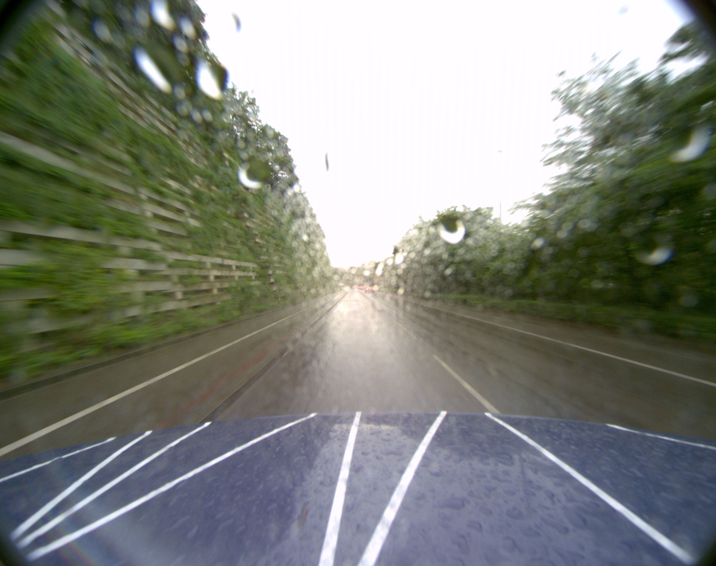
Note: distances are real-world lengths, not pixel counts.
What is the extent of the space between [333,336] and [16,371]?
6168 mm

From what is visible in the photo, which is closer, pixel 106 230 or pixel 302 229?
pixel 106 230

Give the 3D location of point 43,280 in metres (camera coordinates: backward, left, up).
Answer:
(-4.89, 6.14, 0.09)

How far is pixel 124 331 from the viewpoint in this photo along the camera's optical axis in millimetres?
5146

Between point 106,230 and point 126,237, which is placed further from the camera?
point 126,237

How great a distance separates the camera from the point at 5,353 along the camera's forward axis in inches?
136

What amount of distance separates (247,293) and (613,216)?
1176 cm

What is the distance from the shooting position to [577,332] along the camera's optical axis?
23.0ft

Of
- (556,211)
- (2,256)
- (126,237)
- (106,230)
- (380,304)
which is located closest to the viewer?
(2,256)

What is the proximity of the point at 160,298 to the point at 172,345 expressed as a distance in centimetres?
358

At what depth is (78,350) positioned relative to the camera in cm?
455

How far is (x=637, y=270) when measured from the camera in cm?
830

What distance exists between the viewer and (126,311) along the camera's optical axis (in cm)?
602

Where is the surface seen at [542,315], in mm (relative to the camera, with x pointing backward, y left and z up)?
(-8653, -6304, -1013)

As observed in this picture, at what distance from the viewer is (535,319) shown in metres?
9.02

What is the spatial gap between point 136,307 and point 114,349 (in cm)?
204

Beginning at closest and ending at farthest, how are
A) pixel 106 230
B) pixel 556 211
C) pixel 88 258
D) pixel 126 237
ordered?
pixel 88 258, pixel 106 230, pixel 126 237, pixel 556 211

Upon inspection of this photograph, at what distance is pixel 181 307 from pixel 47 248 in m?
4.16

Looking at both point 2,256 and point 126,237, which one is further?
point 126,237

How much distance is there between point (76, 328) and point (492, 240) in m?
15.7

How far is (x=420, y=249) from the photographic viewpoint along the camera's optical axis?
75.4 feet

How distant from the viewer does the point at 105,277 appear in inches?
224

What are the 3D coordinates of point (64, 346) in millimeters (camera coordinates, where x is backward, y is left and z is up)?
(-4723, 5546, -1134)
